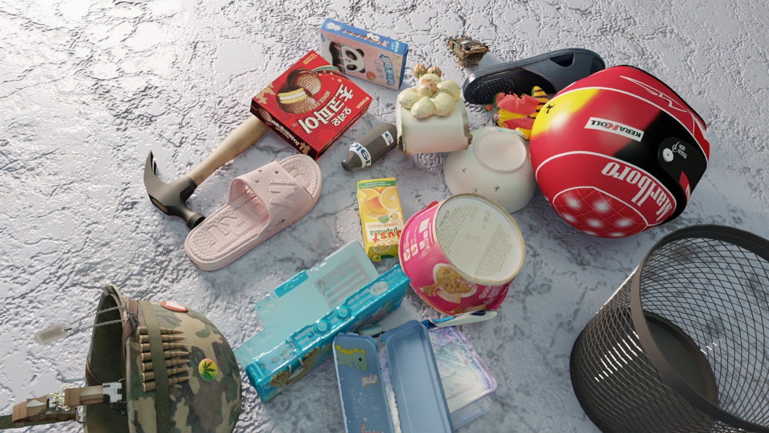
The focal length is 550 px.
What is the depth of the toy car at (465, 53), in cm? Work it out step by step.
Endpoints: (449, 48), (488, 48)
True span ≈ 7.3 cm
Span in pixels = 488 − 449 = 39 px
Depth = focal length × true span ÷ span in pixels = 550 × 7.3 ÷ 39 = 102.9 cm
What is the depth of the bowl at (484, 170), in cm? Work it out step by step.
Endpoints: (443, 169), (532, 170)
True span ≈ 14.2 cm
Span in pixels = √((532 − 443)² + (170 − 169)²) = 89 px
Depth = focal length × true span ÷ span in pixels = 550 × 14.2 ÷ 89 = 87.8 cm
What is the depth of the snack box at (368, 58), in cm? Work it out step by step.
Endpoints: (320, 41), (405, 68)
True span ≈ 15.7 cm
Span in pixels = √((405 − 320)² + (68 − 41)²) = 89 px
Depth = focal length × true span ÷ span in pixels = 550 × 15.7 ÷ 89 = 97.0 cm
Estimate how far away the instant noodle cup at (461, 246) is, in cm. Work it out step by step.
Endpoints: (398, 252), (525, 252)
True span ≈ 17.5 cm
Span in pixels = 525 − 398 = 127 px
Depth = focal length × true span ÷ span in pixels = 550 × 17.5 ÷ 127 = 75.8 cm
